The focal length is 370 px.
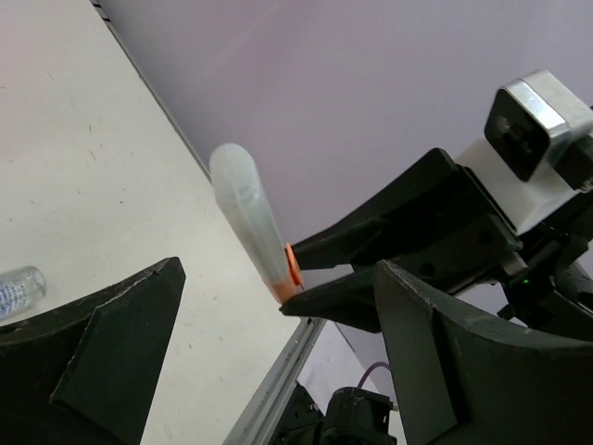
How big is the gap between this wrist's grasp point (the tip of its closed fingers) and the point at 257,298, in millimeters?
441

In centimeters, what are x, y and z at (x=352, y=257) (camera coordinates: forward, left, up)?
(23.8, -4.1, -2.0)

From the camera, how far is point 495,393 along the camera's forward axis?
2.44 inches

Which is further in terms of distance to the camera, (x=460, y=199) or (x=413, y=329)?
(x=460, y=199)

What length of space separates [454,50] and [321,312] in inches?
19.04

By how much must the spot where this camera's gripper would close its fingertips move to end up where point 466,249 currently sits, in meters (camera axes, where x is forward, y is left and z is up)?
(0.039, -0.098, 0.004)

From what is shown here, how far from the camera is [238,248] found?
0.602 meters

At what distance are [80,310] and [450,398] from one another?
90 millimetres

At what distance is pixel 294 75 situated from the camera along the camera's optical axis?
602 millimetres

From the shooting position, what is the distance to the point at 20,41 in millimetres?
451

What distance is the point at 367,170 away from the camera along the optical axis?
60.7cm

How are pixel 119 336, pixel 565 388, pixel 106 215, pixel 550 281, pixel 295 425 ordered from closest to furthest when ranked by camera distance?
pixel 565 388 < pixel 119 336 < pixel 550 281 < pixel 106 215 < pixel 295 425

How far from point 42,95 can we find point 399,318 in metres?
0.501

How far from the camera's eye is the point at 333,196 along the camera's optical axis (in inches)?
25.15

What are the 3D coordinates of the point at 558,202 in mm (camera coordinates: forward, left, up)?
(199, -149, 13)

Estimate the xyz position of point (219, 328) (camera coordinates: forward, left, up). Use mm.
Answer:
(482, 93, -136)

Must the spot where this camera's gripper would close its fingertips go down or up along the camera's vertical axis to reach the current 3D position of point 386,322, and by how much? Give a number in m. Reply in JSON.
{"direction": "down", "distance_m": 0.018}

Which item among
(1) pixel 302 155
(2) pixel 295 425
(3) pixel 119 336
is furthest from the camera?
(1) pixel 302 155

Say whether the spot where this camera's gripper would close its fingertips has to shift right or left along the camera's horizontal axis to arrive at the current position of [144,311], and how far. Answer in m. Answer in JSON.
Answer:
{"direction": "left", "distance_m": 0.041}

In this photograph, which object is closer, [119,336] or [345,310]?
[119,336]

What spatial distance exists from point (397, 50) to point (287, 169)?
255 mm

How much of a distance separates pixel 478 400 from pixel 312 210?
594 millimetres

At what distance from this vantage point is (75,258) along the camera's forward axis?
1.217ft

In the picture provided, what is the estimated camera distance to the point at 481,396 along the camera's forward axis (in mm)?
66

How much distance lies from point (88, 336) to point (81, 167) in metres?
0.414

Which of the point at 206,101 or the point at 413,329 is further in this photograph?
the point at 206,101

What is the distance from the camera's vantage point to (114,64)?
578 millimetres
